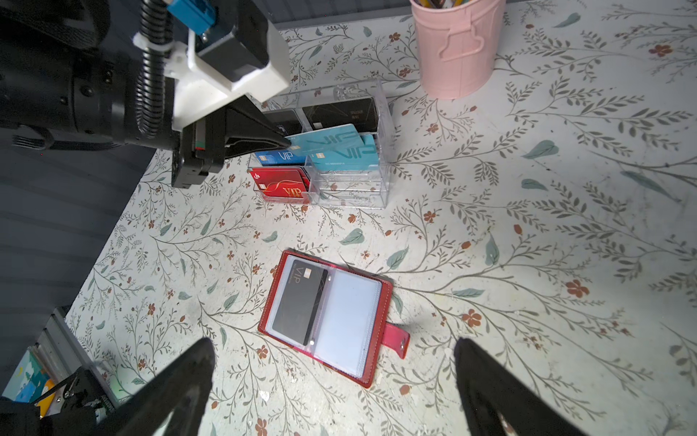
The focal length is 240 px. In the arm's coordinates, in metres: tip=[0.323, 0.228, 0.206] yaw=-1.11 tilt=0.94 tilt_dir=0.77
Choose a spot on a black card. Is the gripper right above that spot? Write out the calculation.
Black card: at (300, 306)
Spot straight below the gripper: (400, 337)
Error right in the picture ≈ -0.122 m
Error up in the picture ≈ 0.033 m
Picture right, in the arm's axes = (cos(yaw), sin(yaw)) = (cos(-1.11), sin(-1.11)) = (0.445, -0.896)
Picture up, in the arm's axes = (-sin(yaw), cos(yaw)) = (0.896, 0.445)
Move = error right × picture right + error up × picture up = -0.122 × (0.445, -0.896) + 0.033 × (0.896, 0.445) = (-0.025, 0.124) m
Target = tip + move = (0.323, 0.228) + (-0.025, 0.124) = (0.298, 0.352) m
Distance to move = √((-0.025)² + 0.124²) = 0.126 m
Lined up (within 0.02 m)? 0.126 ≥ 0.02, so no
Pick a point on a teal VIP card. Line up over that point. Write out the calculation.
Teal VIP card: at (332, 138)
Spot straight below the gripper: (400, 337)
Error right in the picture ≈ -0.047 m
Error up in the picture ≈ 0.196 m
Picture right, in the arm's axes = (cos(yaw), sin(yaw)) = (cos(-1.11), sin(-1.11)) = (0.445, -0.896)
Picture up, in the arm's axes = (-sin(yaw), cos(yaw)) = (0.896, 0.445)
Move = error right × picture right + error up × picture up = -0.047 × (0.445, -0.896) + 0.196 × (0.896, 0.445) = (0.155, 0.129) m
Target = tip + move = (0.323, 0.228) + (0.155, 0.129) = (0.478, 0.357) m
Distance to move = √(0.155² + 0.129²) = 0.202 m
Lined up already (within 0.02 m)? 0.202 ≥ 0.02, so no
